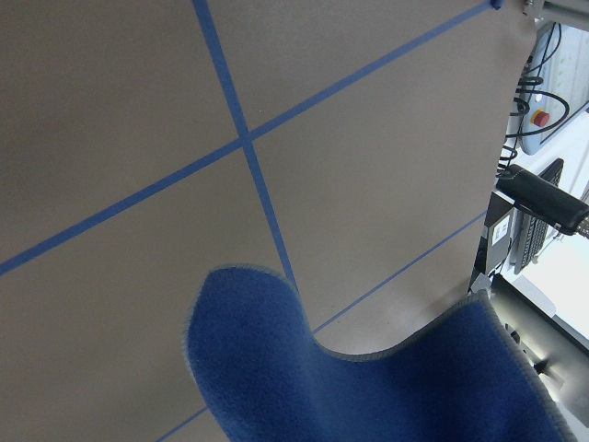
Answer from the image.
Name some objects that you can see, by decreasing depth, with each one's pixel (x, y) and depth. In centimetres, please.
- black keyboard: [533, 232], 125.8 cm
- black cylindrical object: [531, 193], 93.0 cm
- red emergency stop button: [540, 118], 81.4 cm

